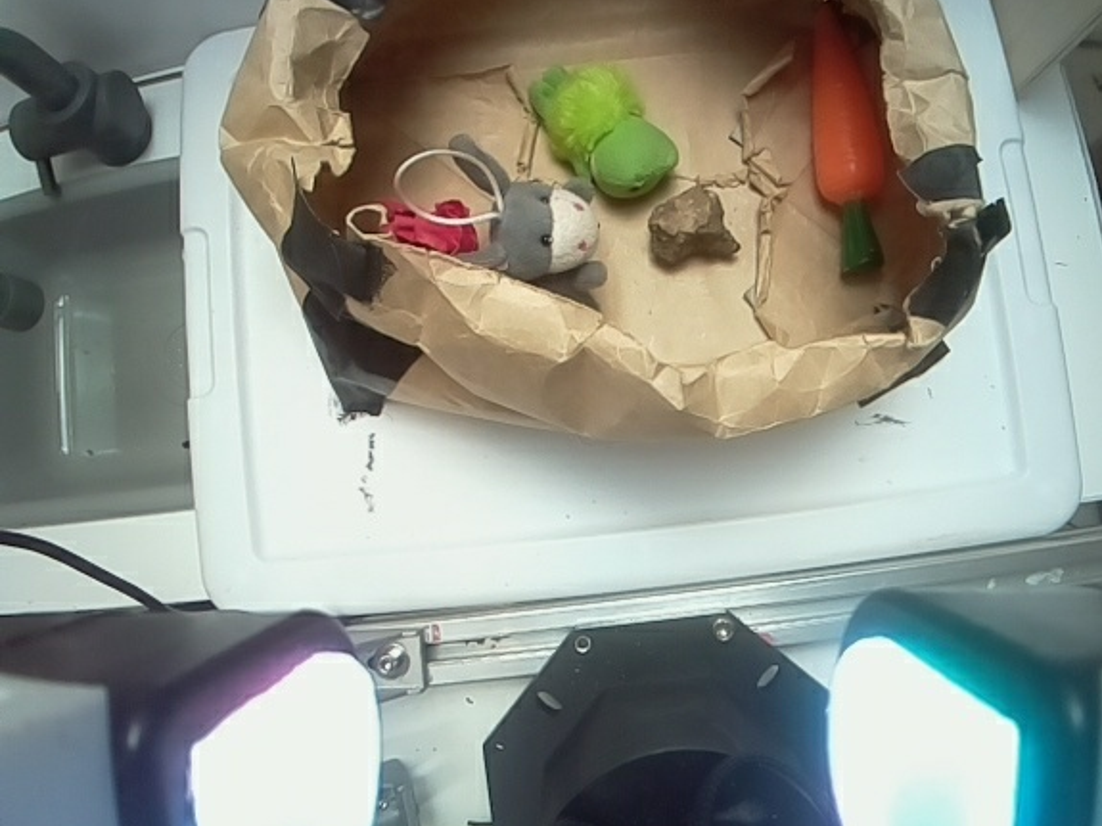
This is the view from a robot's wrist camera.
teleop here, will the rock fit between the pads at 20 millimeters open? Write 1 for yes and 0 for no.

0

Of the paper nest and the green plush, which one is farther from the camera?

The green plush

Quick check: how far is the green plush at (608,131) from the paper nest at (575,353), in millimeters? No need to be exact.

153 millimeters

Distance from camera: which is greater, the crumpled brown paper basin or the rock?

The rock

